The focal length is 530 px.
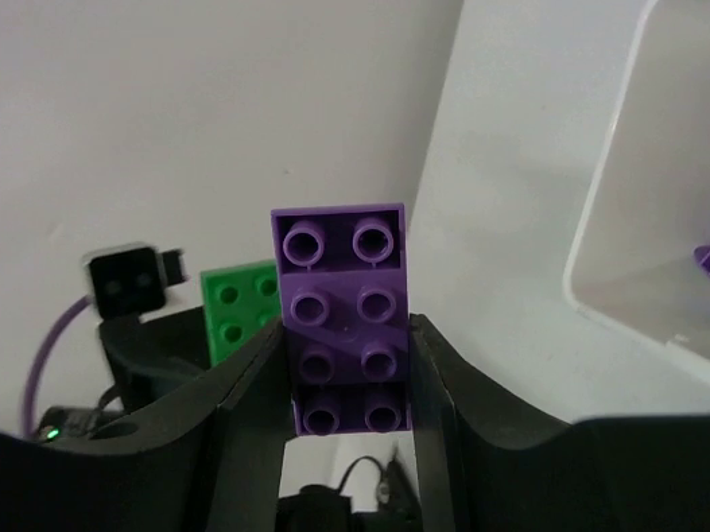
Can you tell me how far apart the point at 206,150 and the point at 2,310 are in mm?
321

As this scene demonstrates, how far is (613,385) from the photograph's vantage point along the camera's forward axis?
324 millimetres

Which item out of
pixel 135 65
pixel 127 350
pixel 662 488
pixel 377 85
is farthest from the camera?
pixel 377 85

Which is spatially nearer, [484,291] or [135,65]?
[484,291]

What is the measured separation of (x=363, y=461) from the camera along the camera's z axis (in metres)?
0.727

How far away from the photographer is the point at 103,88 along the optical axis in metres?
0.637

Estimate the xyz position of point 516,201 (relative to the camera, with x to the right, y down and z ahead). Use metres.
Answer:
(0.142, -0.057, 0.463)

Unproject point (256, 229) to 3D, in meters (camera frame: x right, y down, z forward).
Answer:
(-0.133, -0.049, 0.725)

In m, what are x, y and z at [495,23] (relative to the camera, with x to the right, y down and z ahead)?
(0.149, -0.257, 0.553)

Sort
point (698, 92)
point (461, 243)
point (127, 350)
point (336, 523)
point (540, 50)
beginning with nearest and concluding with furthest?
point (698, 92), point (127, 350), point (540, 50), point (336, 523), point (461, 243)

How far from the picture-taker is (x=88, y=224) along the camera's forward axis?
668 millimetres

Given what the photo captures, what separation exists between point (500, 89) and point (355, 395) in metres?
0.458

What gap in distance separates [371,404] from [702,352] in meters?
0.122

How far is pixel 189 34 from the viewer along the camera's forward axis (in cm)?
64.5

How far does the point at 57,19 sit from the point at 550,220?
0.587 meters

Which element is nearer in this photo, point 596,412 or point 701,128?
point 701,128

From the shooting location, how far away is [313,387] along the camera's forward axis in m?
0.139

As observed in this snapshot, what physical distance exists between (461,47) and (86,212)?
50.1cm

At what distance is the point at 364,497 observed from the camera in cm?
70.3

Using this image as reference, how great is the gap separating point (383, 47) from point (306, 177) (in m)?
0.201

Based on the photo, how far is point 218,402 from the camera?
87 millimetres

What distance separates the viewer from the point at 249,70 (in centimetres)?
67.2

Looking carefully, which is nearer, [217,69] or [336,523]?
[336,523]
